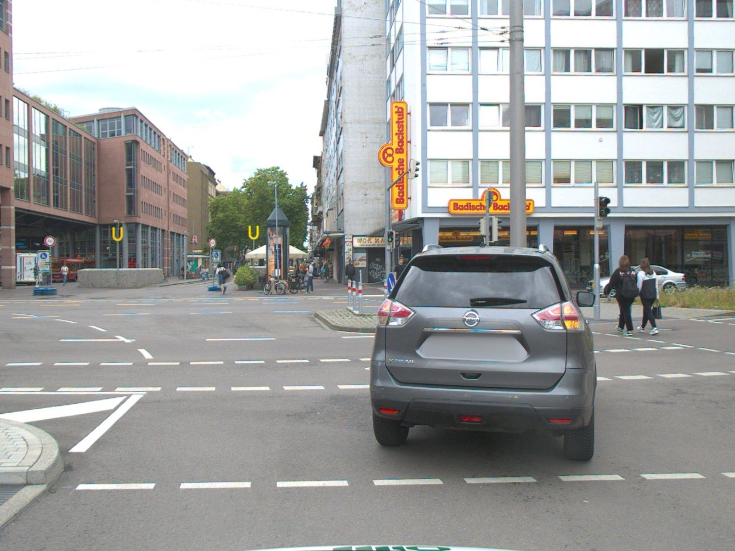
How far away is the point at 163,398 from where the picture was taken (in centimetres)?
865

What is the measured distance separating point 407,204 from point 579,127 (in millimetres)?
12264

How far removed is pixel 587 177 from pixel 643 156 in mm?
3159

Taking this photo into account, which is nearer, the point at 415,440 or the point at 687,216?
the point at 415,440

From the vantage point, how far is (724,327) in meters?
18.2

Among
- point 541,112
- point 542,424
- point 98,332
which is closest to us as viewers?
point 542,424

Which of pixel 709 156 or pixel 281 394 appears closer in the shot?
pixel 281 394

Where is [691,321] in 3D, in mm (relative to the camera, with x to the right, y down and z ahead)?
(8614, 1166, 19935)

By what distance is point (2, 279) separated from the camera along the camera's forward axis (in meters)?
51.7

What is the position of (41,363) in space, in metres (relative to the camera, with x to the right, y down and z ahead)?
(-5.16, 1.33, 11.64)

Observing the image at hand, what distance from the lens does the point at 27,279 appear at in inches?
2422

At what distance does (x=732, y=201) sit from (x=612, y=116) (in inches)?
308

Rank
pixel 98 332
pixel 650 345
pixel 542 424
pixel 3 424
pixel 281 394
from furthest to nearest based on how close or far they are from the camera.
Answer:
pixel 98 332 > pixel 650 345 > pixel 281 394 > pixel 3 424 > pixel 542 424

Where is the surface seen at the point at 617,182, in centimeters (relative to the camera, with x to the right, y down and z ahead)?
(1317, -465, 3936)

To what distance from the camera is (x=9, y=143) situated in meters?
51.6

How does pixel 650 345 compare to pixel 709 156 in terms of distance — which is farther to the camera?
pixel 709 156

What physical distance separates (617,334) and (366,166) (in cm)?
3744

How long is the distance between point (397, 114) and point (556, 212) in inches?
393

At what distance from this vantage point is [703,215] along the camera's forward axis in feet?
131

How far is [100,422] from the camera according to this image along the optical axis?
7333mm

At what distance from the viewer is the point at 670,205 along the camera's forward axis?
39790 millimetres

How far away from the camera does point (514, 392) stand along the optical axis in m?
5.31

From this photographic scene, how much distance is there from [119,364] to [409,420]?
23.9 feet
